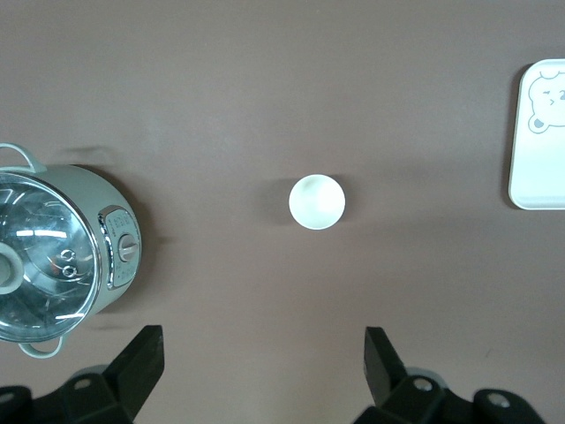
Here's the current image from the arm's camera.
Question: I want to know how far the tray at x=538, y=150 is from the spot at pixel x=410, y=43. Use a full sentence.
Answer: The estimated distance from the spot at pixel x=410, y=43 to the tray at x=538, y=150 is 10.2 in.

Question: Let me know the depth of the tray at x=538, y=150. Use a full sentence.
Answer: From the viewpoint of this photo, the tray at x=538, y=150 is 20.6 in away.

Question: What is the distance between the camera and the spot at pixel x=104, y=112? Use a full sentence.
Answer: In this image, the depth of the spot at pixel x=104, y=112 is roughly 21.7 in.

